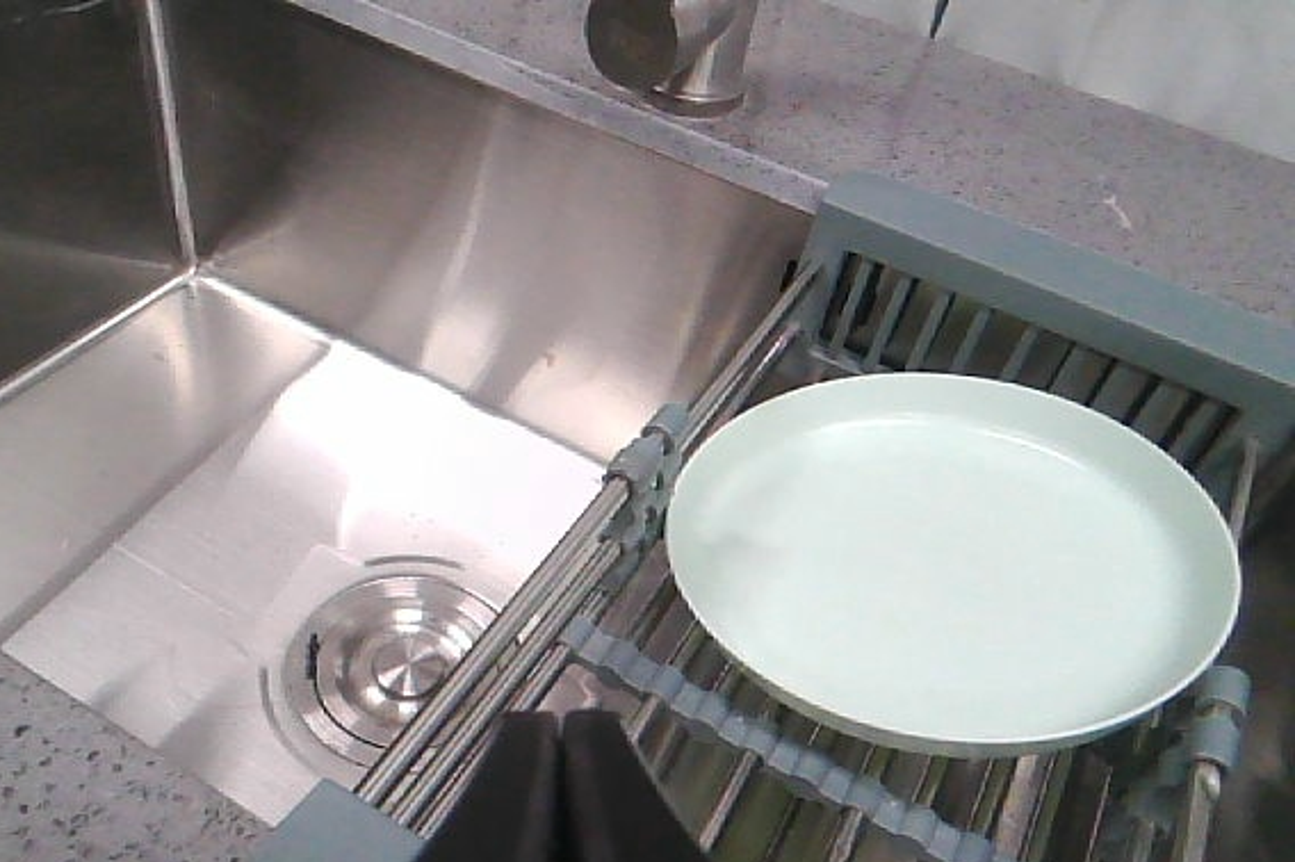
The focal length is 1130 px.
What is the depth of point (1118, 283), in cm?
42.4
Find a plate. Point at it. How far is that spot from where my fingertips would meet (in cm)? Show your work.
Where the fingertips would meet: pixel (564, 793), depth ~ 12.0 cm
Plate: pixel (951, 559), depth ~ 38.0 cm
Ahead = object depth - fingertip depth = 38.0 - 12.0 = 26.0 cm
Right of the fingertips ~ 13.0 cm
Down from the fingertips ~ -1.4 cm
Straight-line distance = sqrt(ahead**2 + right**2 + down**2) = sqrt(26.0**2 + 13.0**2 + (-1.4)**2) = 29.1 cm
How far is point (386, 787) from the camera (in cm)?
25.6
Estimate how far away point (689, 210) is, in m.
0.495
